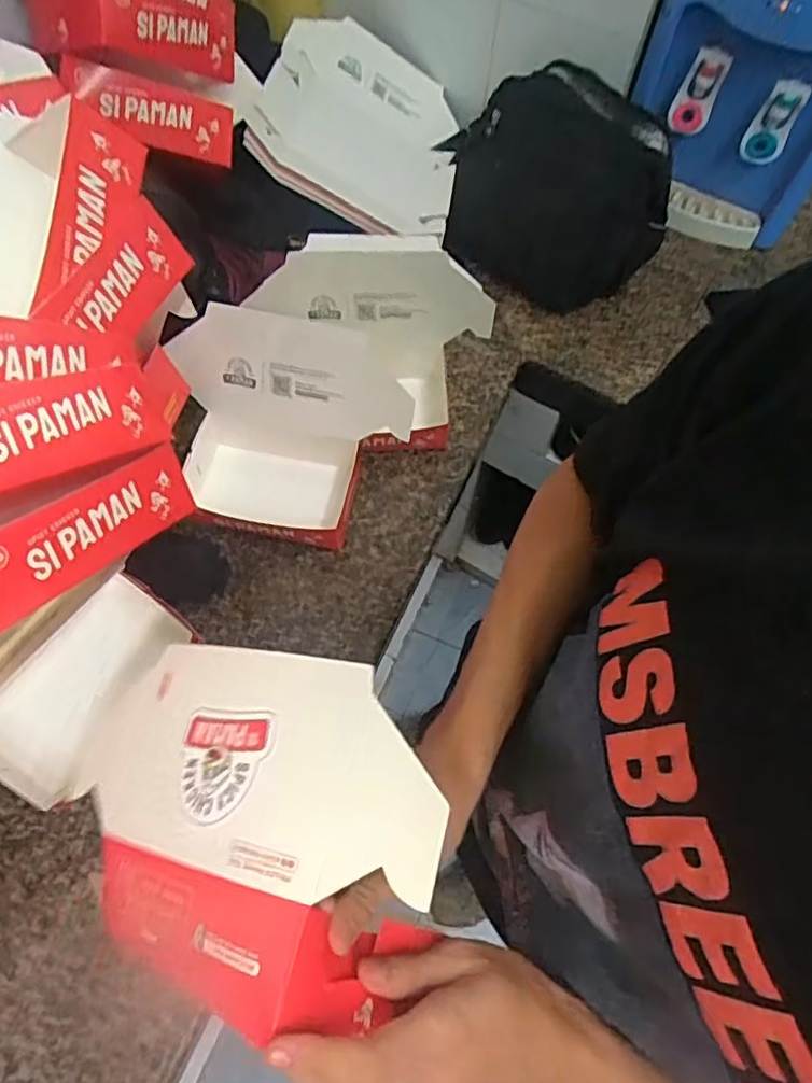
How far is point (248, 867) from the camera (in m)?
0.364
